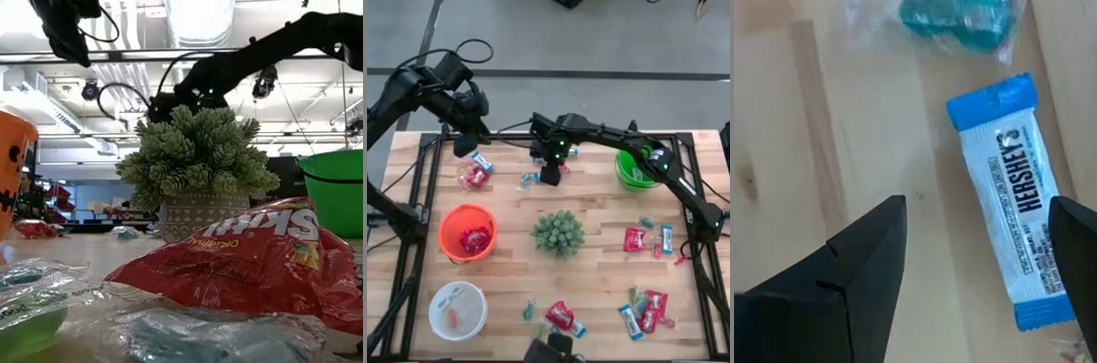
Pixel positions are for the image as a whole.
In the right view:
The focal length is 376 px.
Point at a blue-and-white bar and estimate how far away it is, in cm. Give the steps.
Location: (1011, 199)
Endpoints: (986, 86), (1063, 322)
Apparent size = sqrt((1063 - 986)^2 + (322 - 86)^2) = 248 px
Physical size ≈ 9.3 cm
Distance from the camera = focal length * physical size / apparent size = 376 * 9.3 / 248 = 14.1 cm
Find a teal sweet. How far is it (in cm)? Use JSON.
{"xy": [953, 15], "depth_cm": 14.7}
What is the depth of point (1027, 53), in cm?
14.8
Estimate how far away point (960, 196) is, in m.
0.157
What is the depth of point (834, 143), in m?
0.167
